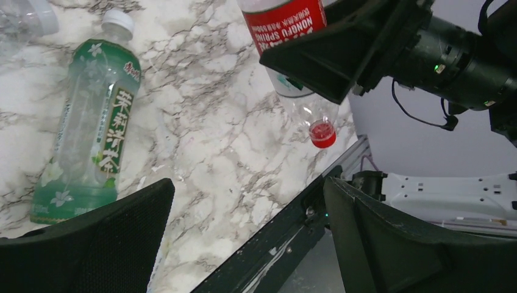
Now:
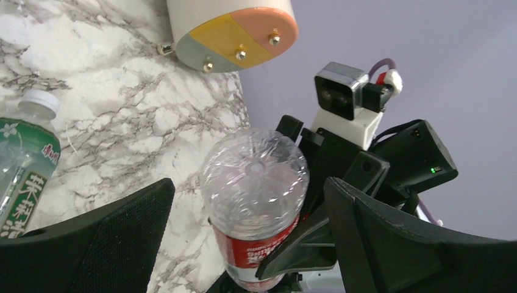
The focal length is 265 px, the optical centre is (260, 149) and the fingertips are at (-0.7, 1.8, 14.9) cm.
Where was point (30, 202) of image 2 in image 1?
[123, 115]
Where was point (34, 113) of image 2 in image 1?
[115, 34]
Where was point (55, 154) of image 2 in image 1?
[136, 71]
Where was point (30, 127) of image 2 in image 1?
[111, 46]
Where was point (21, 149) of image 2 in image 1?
[107, 66]
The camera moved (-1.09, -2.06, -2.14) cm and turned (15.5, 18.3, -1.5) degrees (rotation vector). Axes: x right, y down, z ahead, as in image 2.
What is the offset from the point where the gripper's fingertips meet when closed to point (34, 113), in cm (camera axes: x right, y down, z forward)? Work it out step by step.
Match in image 1: (115, 34)
Lens distortion: small
Without the rotation = (115, 34) rotated by (-15.5, -18.3, 1.5) degrees = (2, 88)
Shift in x = 2 - 34 = -32 px
Pixels from centre = 2 - 260 = -258 px
Depth = (focal length * move right - pixels from centre * move ahead) / shift = (265 * (-1.09) - (-258) * (-2.14)) / (-32) = (-288.85 - 552.12) / (-32) = -840.97 / (-32) = 26.3 cm
Right of the camera ≈ -22.8 cm
Down from the camera ≈ -3.7 cm
From the fingertips = (right, down, depth) - fingertips = (-22.8, -3.7, 26.3) - (-0.7, 1.8, 14.9) = (-22.1, -5.5, 11.4) cm
Would the fingertips close on that exact spot? no
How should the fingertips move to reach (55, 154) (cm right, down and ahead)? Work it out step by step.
Match in image 1: (136, 71)
Lens distortion: small
Without the rotation = (136, 71) rotated by (-15.5, -18.3, 1.5) degrees = (22, 131)
Shift in x = 22 - 55 = -33 px
Pixels from centre = 22 - 260 = -238 px
Depth = (focal length * move right - pixels from centre * move ahead) / shift = (265 * (-1.09) - (-238) * (-2.14)) / (-33) = (-288.85 - 509.32) / (-33) = -798.17 / (-33) = 24.2 cm
Right of the camera ≈ -19.0 cm
Down from the camera ≈ 0.4 cm
From the fingertips = (right, down, depth) - fingertips = (-19.0, 0.4, 24.2) - (-0.7, 1.8, 14.9) = (-18.3, -1.4, 9.3) cm
Would the fingertips close on that exact spot? no
